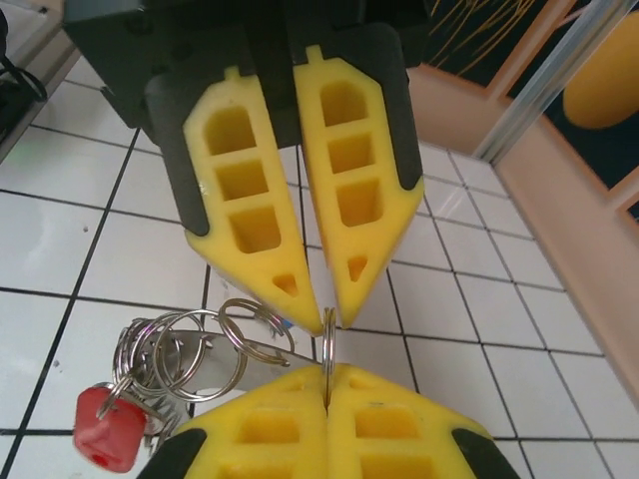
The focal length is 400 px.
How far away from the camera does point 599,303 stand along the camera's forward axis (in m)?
0.565

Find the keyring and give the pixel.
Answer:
(327, 344)

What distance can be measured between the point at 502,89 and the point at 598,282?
378mm

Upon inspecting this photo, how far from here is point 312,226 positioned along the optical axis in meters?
0.462

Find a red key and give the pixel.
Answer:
(104,430)

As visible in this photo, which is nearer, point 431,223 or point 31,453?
point 31,453

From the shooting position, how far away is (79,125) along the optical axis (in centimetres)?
43.3

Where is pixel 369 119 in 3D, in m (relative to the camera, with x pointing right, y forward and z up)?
(0.012, 0.094, 0.030)

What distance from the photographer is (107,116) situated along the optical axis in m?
0.459

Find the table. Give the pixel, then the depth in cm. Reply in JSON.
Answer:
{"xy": [60, 250], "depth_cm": 32.9}

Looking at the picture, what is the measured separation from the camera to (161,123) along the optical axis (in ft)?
0.302

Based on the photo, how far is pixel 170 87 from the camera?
0.092 metres

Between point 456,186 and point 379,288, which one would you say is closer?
point 379,288

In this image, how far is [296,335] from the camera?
0.358 metres

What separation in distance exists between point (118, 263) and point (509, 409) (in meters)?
0.396

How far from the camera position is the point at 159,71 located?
10.6cm

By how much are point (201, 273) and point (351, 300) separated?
11.63 inches

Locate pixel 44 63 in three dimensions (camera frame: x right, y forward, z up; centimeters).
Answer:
(-33.8, 48.1, 22.2)

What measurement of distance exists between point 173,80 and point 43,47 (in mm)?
559

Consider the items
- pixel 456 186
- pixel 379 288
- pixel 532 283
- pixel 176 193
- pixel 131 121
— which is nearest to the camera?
pixel 176 193
